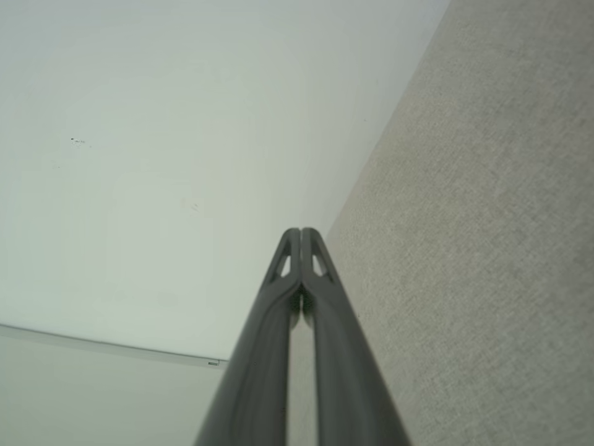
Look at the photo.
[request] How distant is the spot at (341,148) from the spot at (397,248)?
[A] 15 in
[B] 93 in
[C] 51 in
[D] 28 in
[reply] [A] 15 in
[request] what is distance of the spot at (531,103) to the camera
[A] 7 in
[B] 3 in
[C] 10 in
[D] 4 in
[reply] [A] 7 in
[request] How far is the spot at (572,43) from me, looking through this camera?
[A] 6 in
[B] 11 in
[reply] [A] 6 in
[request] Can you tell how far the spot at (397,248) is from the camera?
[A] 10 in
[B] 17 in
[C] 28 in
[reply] [A] 10 in
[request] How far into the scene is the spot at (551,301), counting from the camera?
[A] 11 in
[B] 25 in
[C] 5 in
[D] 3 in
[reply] [C] 5 in
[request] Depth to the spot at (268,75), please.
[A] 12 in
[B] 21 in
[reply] [B] 21 in
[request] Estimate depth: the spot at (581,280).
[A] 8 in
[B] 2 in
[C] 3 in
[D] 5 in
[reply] [D] 5 in
